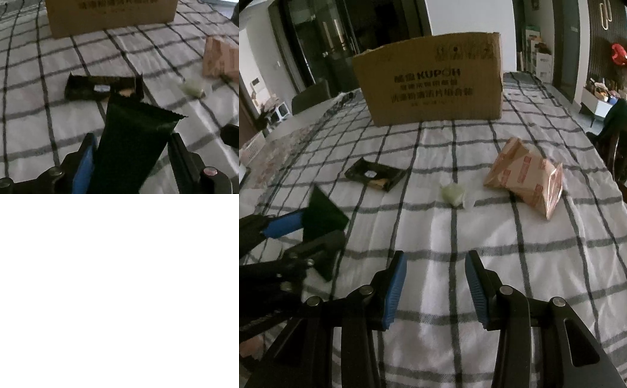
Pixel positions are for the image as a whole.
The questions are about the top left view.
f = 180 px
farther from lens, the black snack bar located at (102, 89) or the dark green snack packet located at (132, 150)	The black snack bar.
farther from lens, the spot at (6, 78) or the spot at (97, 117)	The spot at (6, 78).
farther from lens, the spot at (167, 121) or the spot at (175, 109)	The spot at (175, 109).
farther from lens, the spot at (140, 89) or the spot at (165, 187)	The spot at (140, 89).
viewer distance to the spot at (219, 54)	22 cm.
